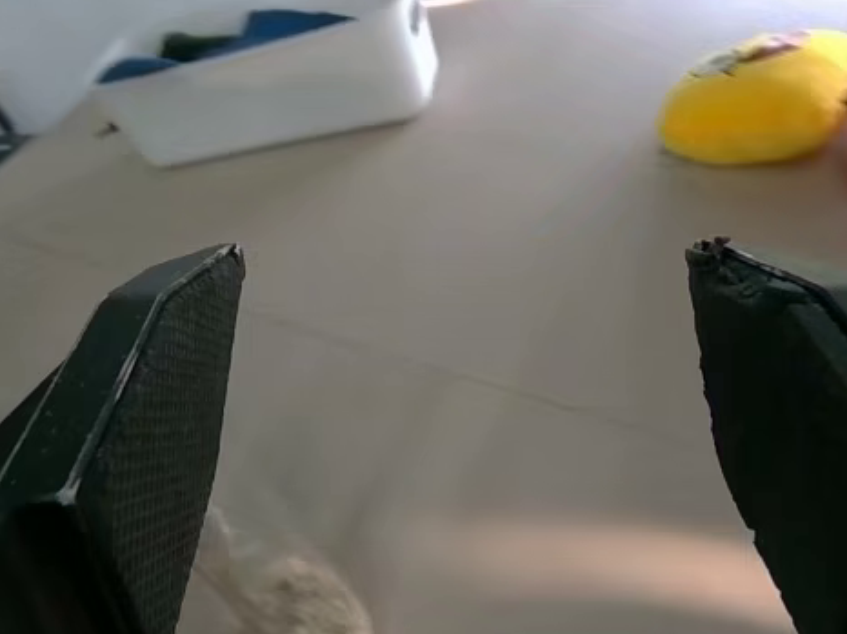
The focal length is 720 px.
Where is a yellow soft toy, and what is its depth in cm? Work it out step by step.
Pixel: (769, 99)
Opposite edges: (764, 35), (777, 159)
Apparent span = √((777 - 764)² + (159 - 35)²) = 125 px
Real span ≈ 6.3 cm
Distance = focal length · real span / apparent span = 720 · 6.3 / 125 = 36.3 cm
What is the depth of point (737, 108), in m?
0.350
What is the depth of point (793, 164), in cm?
35.7
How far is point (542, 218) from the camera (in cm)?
39.1
